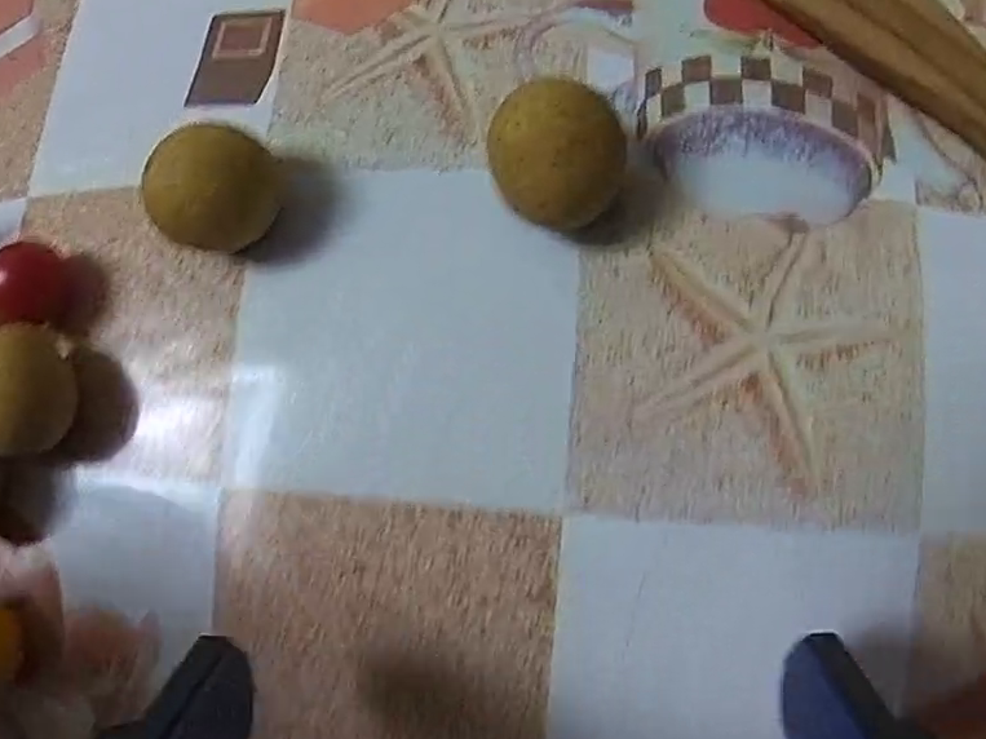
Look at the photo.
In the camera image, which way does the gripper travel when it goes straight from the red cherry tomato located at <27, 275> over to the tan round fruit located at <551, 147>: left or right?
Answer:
right
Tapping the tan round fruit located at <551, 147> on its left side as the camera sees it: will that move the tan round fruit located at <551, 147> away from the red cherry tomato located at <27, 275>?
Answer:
yes
